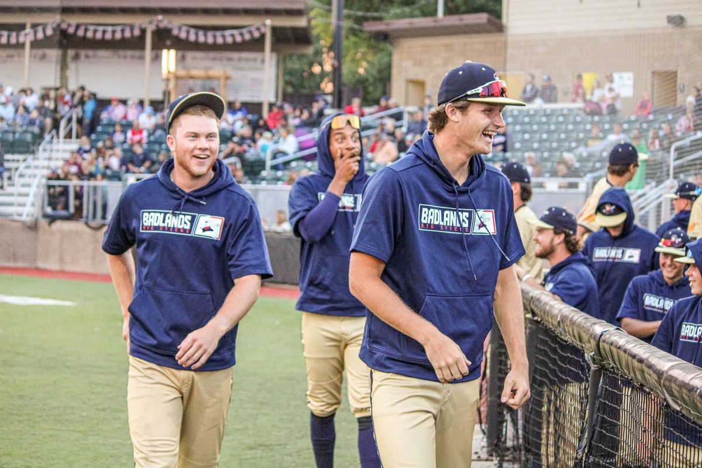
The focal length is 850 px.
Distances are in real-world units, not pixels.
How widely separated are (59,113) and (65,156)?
9.48ft

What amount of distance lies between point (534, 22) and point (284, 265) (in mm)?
8370

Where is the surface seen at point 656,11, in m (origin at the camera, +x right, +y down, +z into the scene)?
(4.83, -3.51, 13.41)

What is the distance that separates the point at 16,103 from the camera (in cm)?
2662

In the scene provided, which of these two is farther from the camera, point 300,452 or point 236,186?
point 300,452

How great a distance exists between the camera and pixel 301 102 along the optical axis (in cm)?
3328

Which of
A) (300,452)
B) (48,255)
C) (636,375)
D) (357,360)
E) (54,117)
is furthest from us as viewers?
(54,117)

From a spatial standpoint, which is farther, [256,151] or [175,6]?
[175,6]

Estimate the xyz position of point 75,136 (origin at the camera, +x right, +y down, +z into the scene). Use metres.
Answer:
(-8.81, -3.11, 27.06)

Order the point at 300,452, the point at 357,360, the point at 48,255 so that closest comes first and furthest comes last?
the point at 357,360 < the point at 300,452 < the point at 48,255

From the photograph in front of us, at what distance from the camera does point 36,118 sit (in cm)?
2530

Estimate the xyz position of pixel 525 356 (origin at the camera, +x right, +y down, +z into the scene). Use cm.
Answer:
(70, 49, 341)

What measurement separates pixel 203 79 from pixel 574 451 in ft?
89.1

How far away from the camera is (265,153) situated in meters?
22.2

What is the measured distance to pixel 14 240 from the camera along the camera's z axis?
64.1ft

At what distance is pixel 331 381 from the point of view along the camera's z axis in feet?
17.1

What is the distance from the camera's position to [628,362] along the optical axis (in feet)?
9.61

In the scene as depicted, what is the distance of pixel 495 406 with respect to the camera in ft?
18.0

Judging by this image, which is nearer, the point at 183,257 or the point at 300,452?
the point at 183,257

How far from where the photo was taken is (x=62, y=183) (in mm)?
19000

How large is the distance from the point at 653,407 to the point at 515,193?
145 inches

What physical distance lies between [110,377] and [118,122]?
750 inches

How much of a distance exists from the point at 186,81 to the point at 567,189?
58.6 feet
